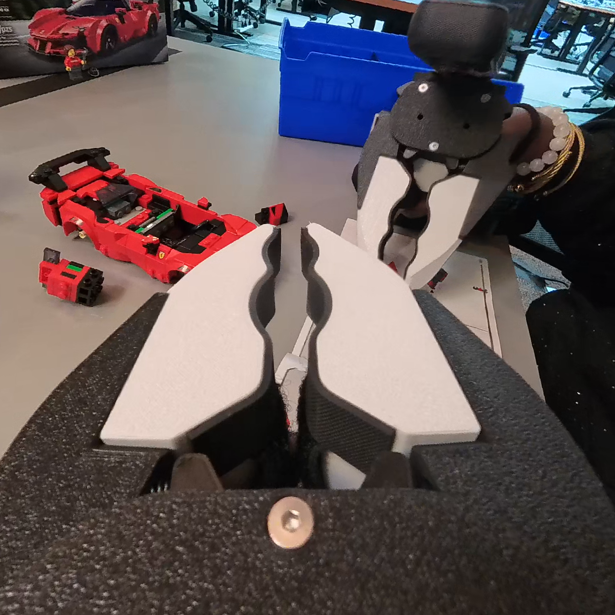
Q1. Can you see whether the manual seen at <474, 292> or the point at <56, 174> is farther from the camera?
A1. the manual seen at <474, 292>

Q2. Quick one: depth of the red car seen at <136, 218> (millimetres)?
A2. about 277 millimetres

Q3. When you look at this photo, can you tell me which of the two, the smaller wedge block seen at <273, 213> or the red-and-black block seen at <71, 277>, is positioned farther away from the camera that took it?
A3. the smaller wedge block

Q4. How far is the blue bin seen at <329, 88> from me, looking through this camera (millimetres)?
A4. about 410 millimetres

Q5. depth from camera for the point at <114, 78>
Answer in millimetres.
A5. about 515 millimetres

Q6. is the point at <296, 45> closer than 1000 millimetres to the camera
Answer yes or no.
A6. yes

